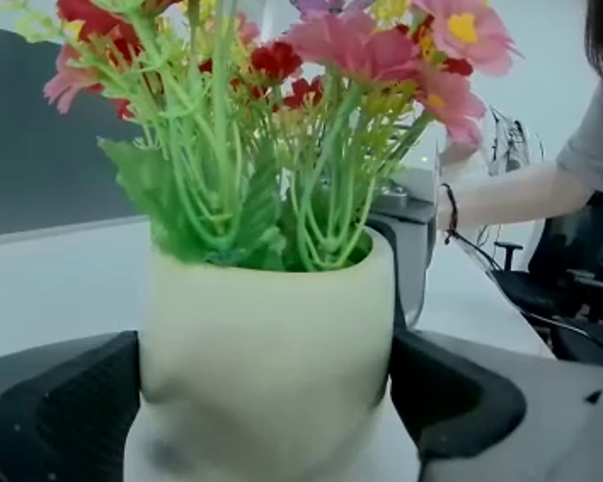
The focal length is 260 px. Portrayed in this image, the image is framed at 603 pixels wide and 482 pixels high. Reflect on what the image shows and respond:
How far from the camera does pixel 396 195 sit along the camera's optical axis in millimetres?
181

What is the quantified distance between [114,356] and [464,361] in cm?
10.8

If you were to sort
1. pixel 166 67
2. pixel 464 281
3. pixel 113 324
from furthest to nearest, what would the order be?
pixel 464 281 > pixel 113 324 > pixel 166 67

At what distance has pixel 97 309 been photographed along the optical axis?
172 mm

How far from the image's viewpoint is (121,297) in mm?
196

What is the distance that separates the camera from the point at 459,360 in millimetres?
72

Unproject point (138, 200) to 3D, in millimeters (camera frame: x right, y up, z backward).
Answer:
(-54, 13, -74)

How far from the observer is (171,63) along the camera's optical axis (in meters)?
0.07

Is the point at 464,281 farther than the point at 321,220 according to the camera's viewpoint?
Yes

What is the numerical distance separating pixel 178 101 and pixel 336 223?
2.78 inches

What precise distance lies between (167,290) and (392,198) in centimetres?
15.9

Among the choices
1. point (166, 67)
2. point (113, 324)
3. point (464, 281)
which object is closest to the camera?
point (166, 67)

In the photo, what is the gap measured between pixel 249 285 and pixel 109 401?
0.203 ft

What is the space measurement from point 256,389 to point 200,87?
97 millimetres

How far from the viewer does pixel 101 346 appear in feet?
0.23

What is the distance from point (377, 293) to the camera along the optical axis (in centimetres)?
8.7

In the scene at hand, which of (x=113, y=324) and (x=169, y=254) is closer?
(x=169, y=254)

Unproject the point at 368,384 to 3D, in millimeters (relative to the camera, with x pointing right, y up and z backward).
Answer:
(24, -50, -85)

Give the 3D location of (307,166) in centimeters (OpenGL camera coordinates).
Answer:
(0.2, 2.6, -8.8)

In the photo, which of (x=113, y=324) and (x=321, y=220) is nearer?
(x=321, y=220)

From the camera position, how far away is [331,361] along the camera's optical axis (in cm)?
7.6

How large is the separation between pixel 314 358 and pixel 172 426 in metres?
0.06

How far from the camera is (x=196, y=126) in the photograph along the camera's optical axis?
0.07 meters
